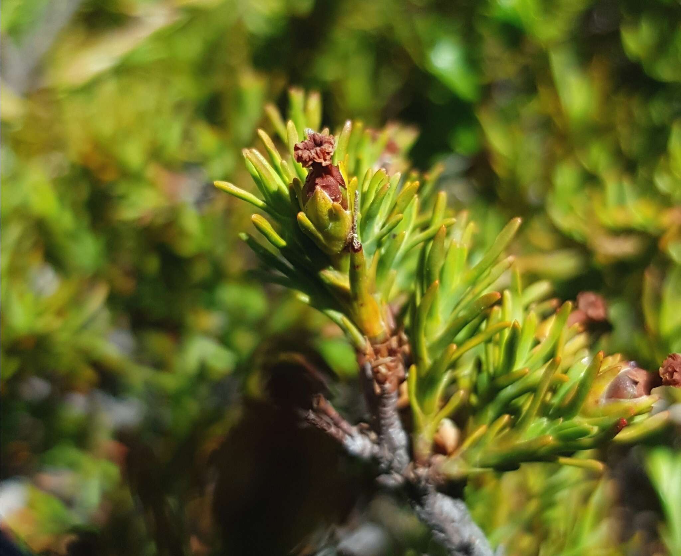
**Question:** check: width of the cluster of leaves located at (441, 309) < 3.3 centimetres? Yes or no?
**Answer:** yes

